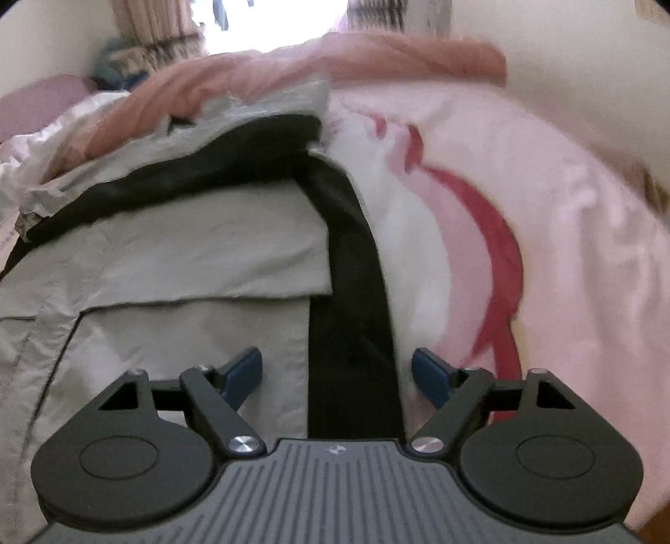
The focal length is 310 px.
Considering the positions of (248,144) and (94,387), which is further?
(248,144)

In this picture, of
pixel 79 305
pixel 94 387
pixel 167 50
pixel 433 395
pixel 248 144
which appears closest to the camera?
pixel 433 395

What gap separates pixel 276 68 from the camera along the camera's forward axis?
67.5 cm

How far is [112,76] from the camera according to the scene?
158.4 cm

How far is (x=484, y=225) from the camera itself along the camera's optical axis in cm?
21.5

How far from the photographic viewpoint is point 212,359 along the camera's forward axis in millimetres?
156

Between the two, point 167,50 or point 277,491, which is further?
point 167,50

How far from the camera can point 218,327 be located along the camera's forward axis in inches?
6.68

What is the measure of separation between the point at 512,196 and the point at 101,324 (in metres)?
0.349

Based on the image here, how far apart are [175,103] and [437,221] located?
2.549 feet

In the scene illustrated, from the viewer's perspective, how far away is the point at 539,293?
16.6 centimetres

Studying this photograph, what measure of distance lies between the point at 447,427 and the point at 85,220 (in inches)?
16.24

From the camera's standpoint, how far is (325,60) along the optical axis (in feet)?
2.193

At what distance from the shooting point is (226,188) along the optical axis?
0.273 metres

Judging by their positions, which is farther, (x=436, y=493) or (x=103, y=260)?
(x=103, y=260)

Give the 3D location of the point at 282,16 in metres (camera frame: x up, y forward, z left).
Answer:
(2.454, 2.106, 0.502)

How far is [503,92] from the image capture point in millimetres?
577

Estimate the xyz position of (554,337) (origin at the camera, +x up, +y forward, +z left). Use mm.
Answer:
(-31, 143, -121)

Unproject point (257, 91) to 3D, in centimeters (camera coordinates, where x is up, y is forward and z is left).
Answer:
(48.2, 67.6, 19.9)

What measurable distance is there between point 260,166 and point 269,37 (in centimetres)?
296.9

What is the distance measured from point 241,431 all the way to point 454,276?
0.513ft

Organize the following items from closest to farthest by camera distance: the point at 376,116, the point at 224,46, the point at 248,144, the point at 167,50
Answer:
the point at 248,144
the point at 376,116
the point at 167,50
the point at 224,46

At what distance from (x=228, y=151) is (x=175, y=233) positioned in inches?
3.72
